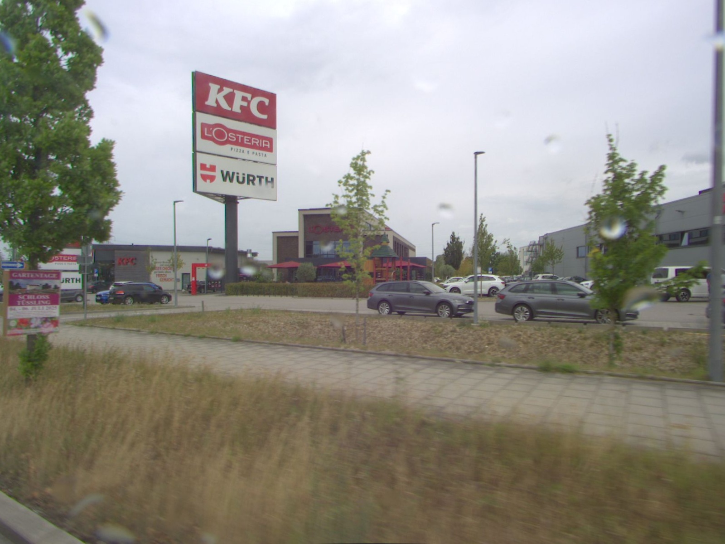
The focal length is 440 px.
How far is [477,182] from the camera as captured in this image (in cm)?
1586

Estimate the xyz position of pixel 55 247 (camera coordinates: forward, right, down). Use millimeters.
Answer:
(6777, -4606, -348)

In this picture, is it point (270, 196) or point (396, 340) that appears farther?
point (270, 196)

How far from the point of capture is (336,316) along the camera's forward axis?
774 inches

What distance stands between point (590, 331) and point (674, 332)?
7.42 ft

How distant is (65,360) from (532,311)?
13512 mm

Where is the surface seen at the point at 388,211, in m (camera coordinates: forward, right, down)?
(13.63, 0.79, -1.79)

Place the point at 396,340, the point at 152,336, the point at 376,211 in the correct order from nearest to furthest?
the point at 152,336, the point at 376,211, the point at 396,340

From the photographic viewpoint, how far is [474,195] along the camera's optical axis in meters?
15.8

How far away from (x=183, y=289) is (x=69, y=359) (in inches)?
1995

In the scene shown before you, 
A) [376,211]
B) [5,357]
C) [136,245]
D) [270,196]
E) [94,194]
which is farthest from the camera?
[136,245]

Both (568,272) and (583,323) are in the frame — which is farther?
(568,272)

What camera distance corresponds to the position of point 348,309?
23.4 meters

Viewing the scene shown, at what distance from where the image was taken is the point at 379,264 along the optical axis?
125 ft

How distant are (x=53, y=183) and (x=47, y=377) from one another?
2.64 metres

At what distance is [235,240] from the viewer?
44130 mm

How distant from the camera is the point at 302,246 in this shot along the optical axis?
2145 inches

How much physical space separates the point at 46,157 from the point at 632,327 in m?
15.1

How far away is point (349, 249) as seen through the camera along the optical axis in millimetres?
14039

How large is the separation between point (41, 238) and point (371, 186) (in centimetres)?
920

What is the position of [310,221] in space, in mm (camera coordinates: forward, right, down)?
(54747, -6323, -5958)

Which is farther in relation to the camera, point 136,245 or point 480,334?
point 136,245

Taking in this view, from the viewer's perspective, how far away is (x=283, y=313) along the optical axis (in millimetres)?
20545
